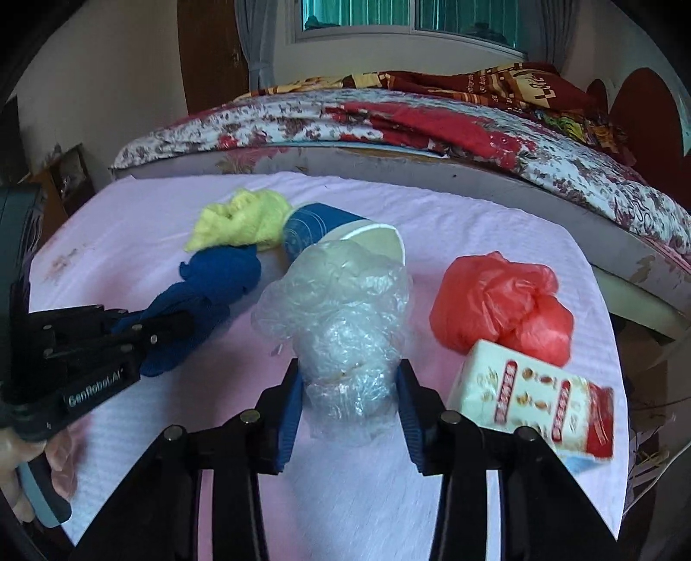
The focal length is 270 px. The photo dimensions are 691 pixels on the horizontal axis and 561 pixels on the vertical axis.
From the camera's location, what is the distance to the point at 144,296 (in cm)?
21.2

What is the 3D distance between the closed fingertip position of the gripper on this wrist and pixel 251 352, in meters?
0.080

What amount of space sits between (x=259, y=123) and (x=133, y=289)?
14.51 inches

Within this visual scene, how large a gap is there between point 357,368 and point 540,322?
109mm

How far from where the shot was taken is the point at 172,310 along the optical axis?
5.98 inches

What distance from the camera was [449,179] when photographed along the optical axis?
347 millimetres

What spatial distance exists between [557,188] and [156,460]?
0.480m

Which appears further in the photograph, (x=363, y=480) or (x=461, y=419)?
(x=363, y=480)

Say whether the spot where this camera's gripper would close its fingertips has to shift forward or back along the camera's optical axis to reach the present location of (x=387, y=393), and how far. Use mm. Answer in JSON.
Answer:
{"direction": "back", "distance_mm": 33}

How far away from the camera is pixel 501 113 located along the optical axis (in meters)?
0.608

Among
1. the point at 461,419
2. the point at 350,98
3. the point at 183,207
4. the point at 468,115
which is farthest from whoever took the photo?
the point at 350,98

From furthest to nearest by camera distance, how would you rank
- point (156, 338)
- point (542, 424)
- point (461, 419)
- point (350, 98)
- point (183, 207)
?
point (350, 98)
point (183, 207)
point (156, 338)
point (542, 424)
point (461, 419)

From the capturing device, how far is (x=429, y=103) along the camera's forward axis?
512mm

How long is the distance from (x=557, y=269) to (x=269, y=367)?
0.288 m

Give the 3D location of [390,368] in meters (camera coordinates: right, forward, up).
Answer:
(0.016, 0.099, -0.027)

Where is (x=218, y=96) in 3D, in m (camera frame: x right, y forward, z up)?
(-1.097, 1.555, 1.699)

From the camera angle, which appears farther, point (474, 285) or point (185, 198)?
point (185, 198)

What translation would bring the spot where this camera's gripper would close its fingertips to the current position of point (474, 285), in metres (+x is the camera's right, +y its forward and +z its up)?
(0.071, 0.011, 0.044)

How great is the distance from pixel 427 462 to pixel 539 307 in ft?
0.374

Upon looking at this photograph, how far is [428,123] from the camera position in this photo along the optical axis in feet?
1.070

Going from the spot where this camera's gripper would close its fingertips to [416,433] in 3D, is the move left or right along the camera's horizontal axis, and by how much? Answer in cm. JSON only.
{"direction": "right", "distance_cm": 2.1}

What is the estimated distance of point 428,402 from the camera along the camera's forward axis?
0.084 metres

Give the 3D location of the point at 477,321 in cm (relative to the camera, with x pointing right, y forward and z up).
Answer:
(7.2, 13.4, -1.3)

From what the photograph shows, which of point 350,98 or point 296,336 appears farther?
point 350,98

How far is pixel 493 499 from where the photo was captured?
0.097 metres

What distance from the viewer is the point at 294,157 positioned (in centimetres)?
40.7

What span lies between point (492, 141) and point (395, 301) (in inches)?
14.46
